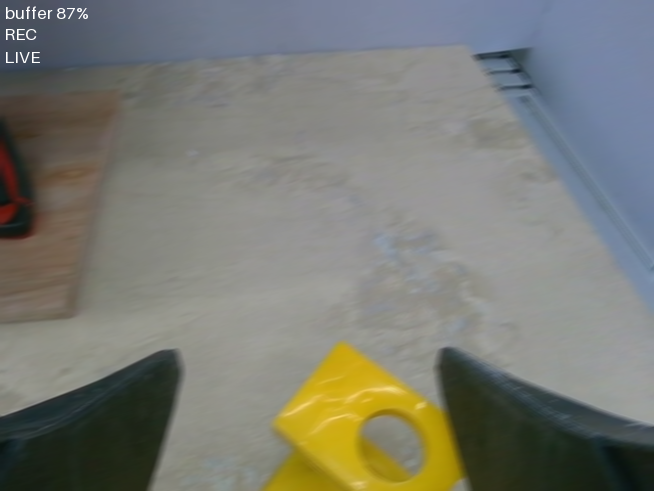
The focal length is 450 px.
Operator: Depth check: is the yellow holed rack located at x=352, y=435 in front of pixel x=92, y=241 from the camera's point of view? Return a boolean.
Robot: true
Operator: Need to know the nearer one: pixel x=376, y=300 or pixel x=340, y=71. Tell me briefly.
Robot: Looking at pixel x=376, y=300 and pixel x=340, y=71, the camera sits closer to pixel x=376, y=300.
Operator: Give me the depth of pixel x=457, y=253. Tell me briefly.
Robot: Pixel x=457, y=253 has a depth from the camera of 0.304 m.
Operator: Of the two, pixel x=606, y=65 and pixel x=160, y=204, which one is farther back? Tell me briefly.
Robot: Comparing how far pixel x=606, y=65 and pixel x=160, y=204 are from the camera, the farther is pixel x=606, y=65.
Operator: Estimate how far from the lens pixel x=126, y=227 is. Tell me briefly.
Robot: The z-distance from the camera to pixel x=126, y=227 is 0.305 m.
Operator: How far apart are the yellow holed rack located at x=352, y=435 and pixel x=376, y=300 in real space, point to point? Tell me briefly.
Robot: distance from the yellow holed rack located at x=352, y=435 to pixel x=376, y=300 is roughly 0.139 m
